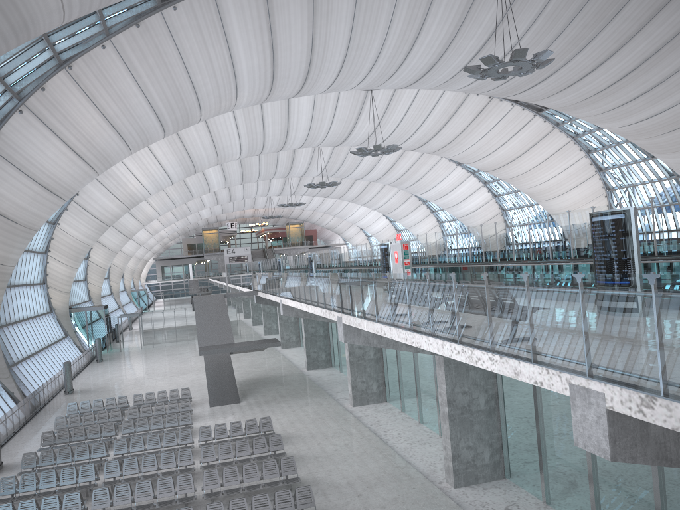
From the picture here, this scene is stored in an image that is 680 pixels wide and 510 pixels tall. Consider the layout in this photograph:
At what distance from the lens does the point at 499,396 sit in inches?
644

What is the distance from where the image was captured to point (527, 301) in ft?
22.6

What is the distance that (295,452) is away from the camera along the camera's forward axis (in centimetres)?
1992

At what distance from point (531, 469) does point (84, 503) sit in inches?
468

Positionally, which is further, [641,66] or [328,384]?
[641,66]

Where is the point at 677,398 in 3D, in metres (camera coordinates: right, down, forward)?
(2.78, 1.18, 4.84)

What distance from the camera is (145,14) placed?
938 inches

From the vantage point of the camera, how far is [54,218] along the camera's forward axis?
42.1m

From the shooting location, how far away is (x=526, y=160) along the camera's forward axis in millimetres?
54262

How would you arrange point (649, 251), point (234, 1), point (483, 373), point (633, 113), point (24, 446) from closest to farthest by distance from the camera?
point (649, 251), point (483, 373), point (24, 446), point (234, 1), point (633, 113)

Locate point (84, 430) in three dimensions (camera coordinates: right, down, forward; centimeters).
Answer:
(-969, 665, 2229)

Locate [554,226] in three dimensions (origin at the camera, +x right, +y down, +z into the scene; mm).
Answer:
(6007, -789, 16468)

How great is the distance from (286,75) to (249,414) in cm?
1732

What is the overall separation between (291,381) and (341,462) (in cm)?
1366

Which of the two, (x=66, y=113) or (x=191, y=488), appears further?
(x=66, y=113)

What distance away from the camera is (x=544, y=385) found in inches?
264

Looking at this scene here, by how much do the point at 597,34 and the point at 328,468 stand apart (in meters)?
27.3

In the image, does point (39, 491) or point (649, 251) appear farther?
point (39, 491)

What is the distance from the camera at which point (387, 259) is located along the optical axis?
2208cm

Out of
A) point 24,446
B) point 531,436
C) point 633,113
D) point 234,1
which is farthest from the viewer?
point 633,113

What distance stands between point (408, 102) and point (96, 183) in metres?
24.8

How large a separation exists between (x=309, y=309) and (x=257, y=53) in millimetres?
14885

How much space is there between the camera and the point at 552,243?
654 inches
